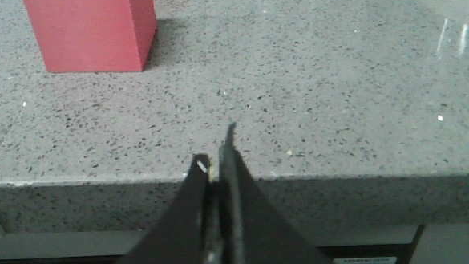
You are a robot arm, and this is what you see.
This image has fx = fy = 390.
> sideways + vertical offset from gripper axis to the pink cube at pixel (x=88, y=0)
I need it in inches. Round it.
Left by 3 inches, up by 1 inch.
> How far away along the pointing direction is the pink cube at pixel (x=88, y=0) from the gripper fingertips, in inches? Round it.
5 inches.
